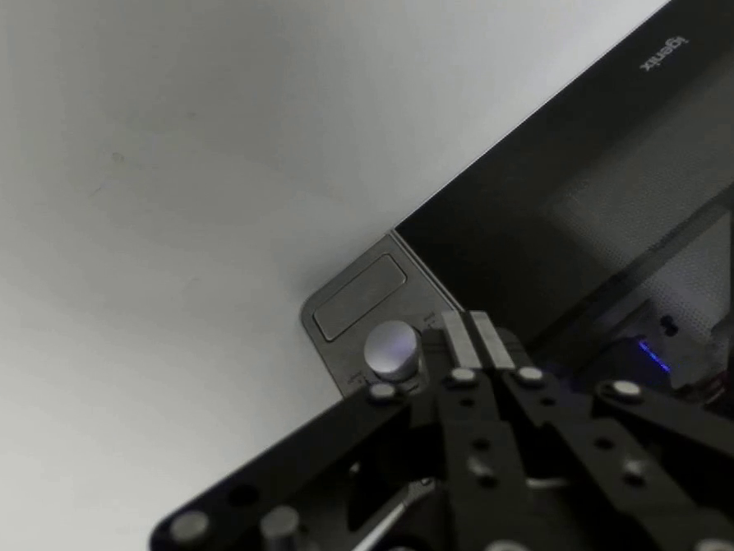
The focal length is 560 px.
**Question:** How far do you reckon the spot at x=189, y=460 is from the spot at x=192, y=311?
(A) 7 cm (B) 15 cm (C) 33 cm
**Answer:** (B)

**Question:** What is the depth value of the spot at x=57, y=431?
(A) 34 cm (B) 70 cm
**Answer:** (A)

**Question:** How far is the spot at x=731, y=328 from me, looking through this camera?
(A) 12 cm (B) 17 cm (C) 24 cm (D) 34 cm
**Answer:** (C)

